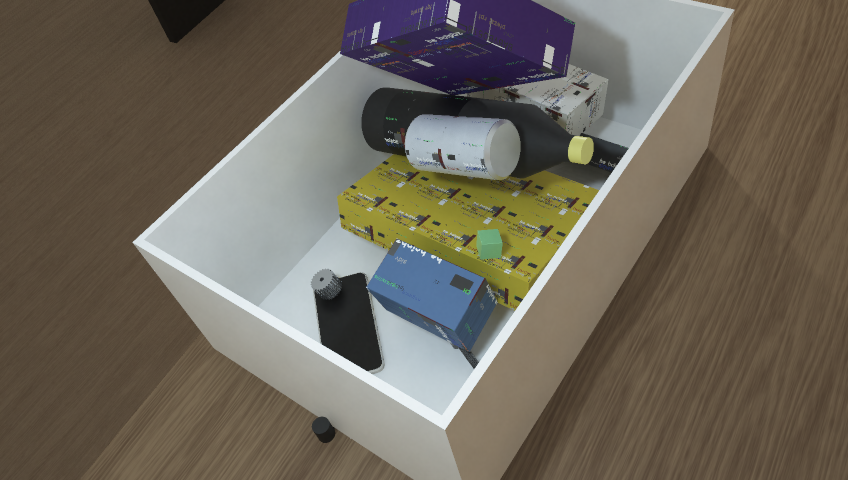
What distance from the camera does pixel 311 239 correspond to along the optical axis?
982mm

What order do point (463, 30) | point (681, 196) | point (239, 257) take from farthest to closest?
point (681, 196) > point (239, 257) > point (463, 30)

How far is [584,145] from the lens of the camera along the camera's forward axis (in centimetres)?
78.7

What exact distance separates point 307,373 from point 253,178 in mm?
265

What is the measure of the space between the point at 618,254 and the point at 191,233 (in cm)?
48.1

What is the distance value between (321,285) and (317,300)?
30mm

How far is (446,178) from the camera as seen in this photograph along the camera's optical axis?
933 millimetres

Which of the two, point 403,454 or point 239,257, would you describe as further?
point 239,257

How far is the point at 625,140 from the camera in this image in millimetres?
1020

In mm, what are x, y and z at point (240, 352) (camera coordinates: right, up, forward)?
(-213, -131, 827)

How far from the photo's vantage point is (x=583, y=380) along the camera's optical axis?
802 mm

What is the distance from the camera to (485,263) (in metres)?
0.805

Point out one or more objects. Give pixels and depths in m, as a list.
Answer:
- cap (323, 429): 0.789 m
- cube (489, 244): 0.794 m

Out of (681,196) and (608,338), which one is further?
(681,196)

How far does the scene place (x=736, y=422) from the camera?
0.745 m

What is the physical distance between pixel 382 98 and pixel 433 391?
38.6cm

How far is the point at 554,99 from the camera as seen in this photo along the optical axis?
0.925 m

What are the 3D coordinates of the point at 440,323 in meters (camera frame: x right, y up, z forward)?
(0.018, -0.089, 0.758)
